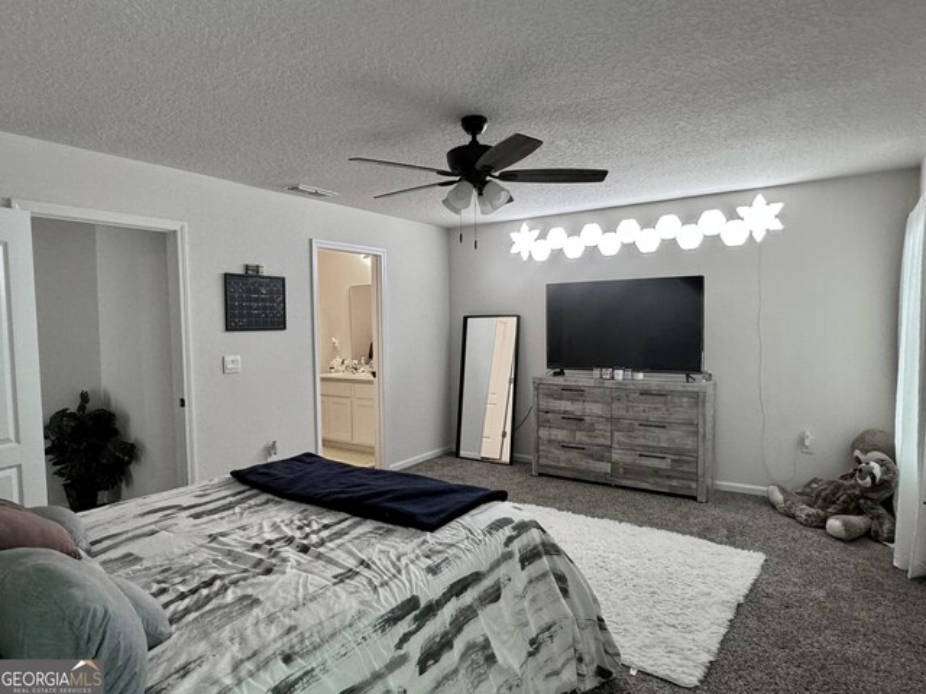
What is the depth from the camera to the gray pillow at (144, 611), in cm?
131.2
